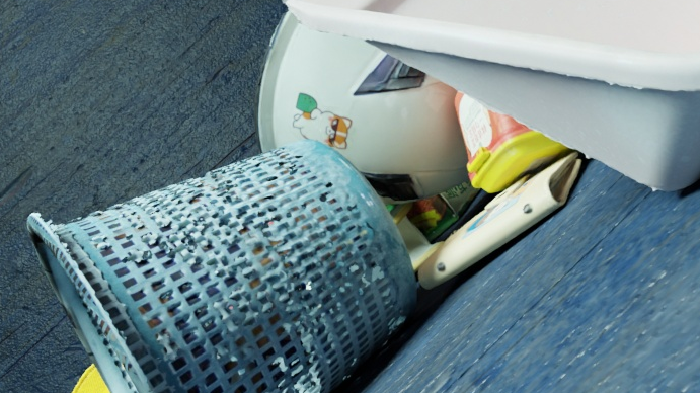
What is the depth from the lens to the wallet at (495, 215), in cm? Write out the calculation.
Opposite edges: (417, 275), (582, 165)
Real size across the view ≈ 13.2 cm
Size in the image = √((582 − 417)² + (275 − 165)²) = 198 px
Focal length ≈ 930 px
Distance = focal length × real size ÷ size in the image = 930 × 13.2 ÷ 198 = 62.0 cm
